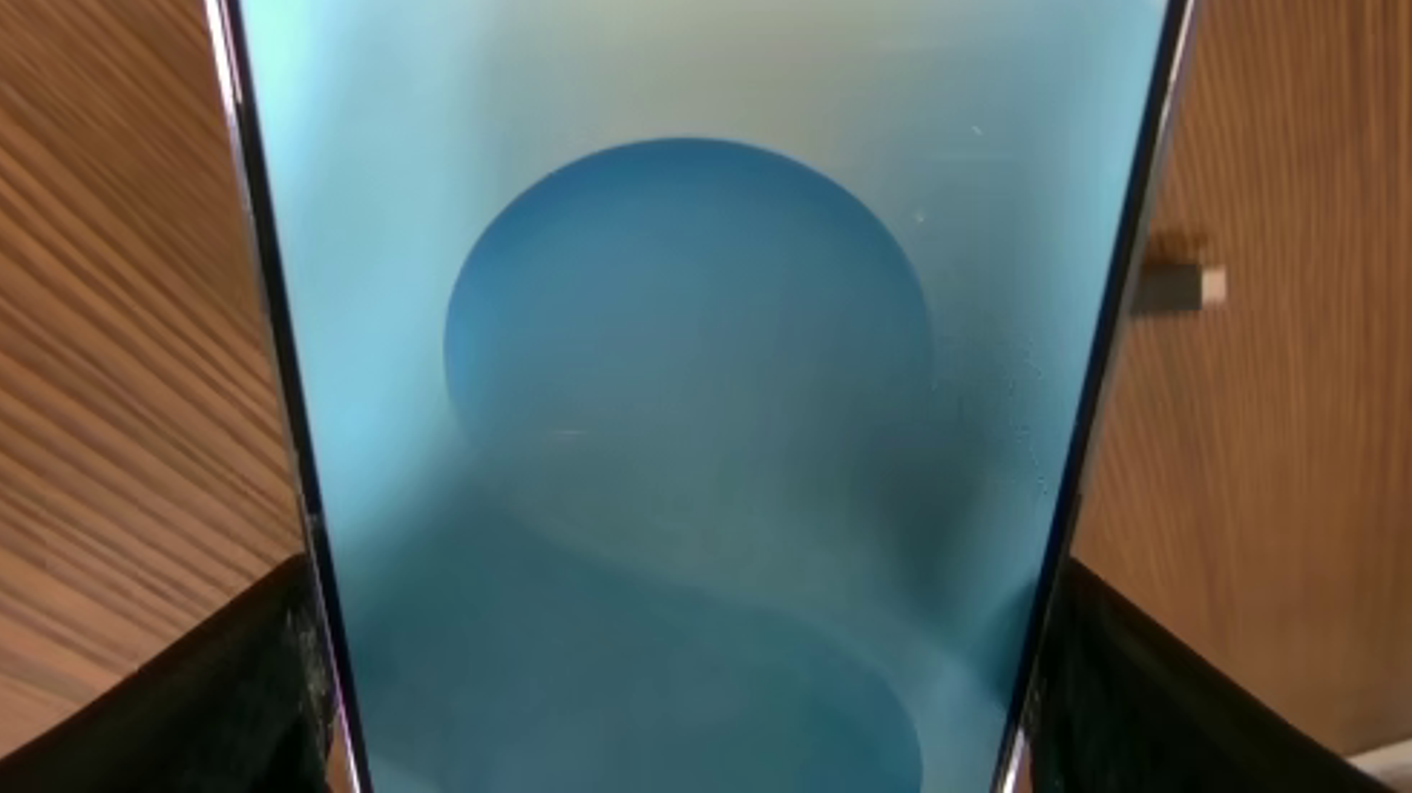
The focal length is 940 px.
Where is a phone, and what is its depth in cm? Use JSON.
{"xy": [700, 33], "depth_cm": 6.8}
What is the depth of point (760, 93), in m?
0.069
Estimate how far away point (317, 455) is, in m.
0.082
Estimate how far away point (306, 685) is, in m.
0.086
